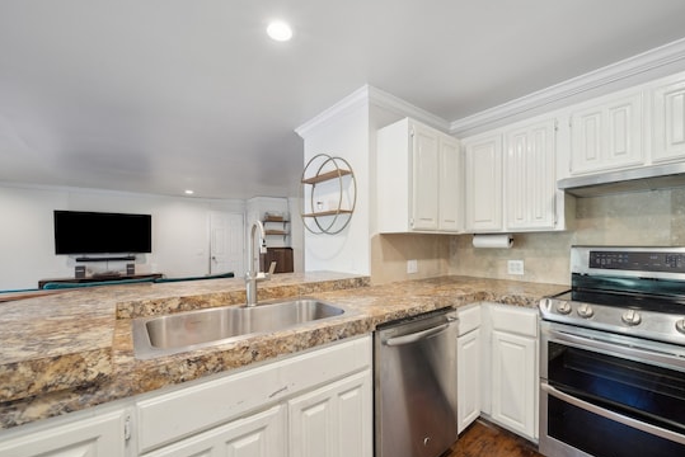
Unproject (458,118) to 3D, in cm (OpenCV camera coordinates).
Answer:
(105, -97, 266)

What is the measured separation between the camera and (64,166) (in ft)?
14.5

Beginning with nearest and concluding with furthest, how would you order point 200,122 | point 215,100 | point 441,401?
point 441,401
point 215,100
point 200,122

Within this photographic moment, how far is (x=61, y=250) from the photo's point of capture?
579 cm

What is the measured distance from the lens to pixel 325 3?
1434 mm

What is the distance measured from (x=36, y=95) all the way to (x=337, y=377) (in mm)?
2920

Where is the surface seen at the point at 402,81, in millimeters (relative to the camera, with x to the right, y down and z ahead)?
(423, -995, 2080)

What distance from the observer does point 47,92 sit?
2323 millimetres

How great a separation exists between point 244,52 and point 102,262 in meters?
6.27

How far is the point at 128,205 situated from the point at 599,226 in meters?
7.65

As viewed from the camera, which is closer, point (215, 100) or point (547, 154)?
point (547, 154)

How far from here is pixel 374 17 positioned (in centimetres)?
150

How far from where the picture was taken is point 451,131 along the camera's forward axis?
278cm

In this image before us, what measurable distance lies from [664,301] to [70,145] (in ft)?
17.1

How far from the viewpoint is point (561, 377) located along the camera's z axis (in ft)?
4.75

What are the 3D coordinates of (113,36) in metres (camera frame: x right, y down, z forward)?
(-1.17, -0.99, 1.71)

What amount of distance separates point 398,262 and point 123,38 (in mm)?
2132

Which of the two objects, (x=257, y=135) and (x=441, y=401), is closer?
(x=441, y=401)

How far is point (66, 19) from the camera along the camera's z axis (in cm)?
160

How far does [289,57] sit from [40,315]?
5.61 ft

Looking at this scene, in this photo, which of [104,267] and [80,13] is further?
[104,267]

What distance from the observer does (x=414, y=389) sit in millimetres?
1403

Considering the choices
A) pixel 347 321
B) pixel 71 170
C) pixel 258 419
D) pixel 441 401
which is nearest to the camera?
pixel 258 419
